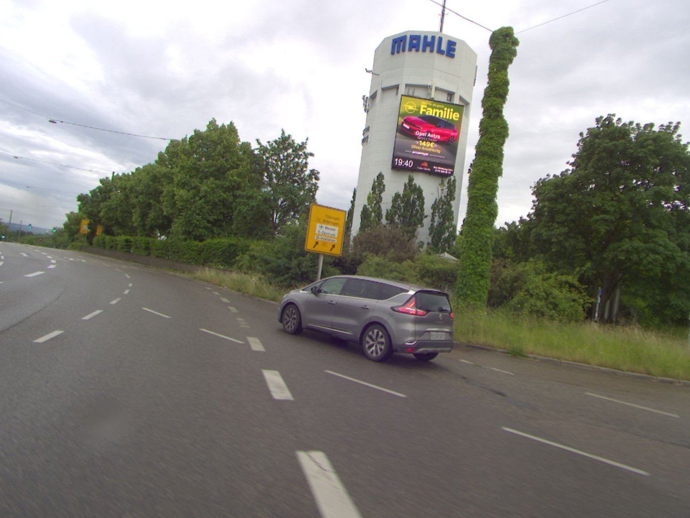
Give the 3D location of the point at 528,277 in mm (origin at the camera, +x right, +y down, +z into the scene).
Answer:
(7306, 724, 17356)

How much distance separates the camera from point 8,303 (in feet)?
31.8

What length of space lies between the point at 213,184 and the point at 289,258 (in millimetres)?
20262

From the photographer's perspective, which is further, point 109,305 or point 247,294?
point 247,294

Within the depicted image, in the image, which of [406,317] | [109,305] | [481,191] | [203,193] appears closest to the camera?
[406,317]

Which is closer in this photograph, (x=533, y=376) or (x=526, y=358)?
(x=533, y=376)

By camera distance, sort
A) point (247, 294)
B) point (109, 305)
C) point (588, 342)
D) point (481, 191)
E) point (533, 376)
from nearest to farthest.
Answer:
point (533, 376) < point (109, 305) < point (588, 342) < point (481, 191) < point (247, 294)

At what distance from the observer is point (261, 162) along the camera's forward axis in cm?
3308

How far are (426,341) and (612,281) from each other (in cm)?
2528

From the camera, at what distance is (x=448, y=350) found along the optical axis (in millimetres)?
8559

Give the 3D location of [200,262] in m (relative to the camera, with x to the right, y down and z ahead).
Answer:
(-11.09, 0.28, 34.71)

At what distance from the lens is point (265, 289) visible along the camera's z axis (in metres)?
19.9

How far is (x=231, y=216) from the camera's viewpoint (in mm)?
39684

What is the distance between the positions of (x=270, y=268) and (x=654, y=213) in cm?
2040

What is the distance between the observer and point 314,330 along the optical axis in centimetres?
1021

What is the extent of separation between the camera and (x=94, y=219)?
2403 inches

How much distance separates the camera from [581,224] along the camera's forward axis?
3016 cm

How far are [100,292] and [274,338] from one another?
7560 millimetres

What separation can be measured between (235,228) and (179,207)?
5.34 metres

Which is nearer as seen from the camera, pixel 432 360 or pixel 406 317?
pixel 406 317

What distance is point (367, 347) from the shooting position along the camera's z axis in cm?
917

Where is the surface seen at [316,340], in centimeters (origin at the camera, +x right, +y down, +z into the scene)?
(-68, 189, 1062)

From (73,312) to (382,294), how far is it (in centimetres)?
669
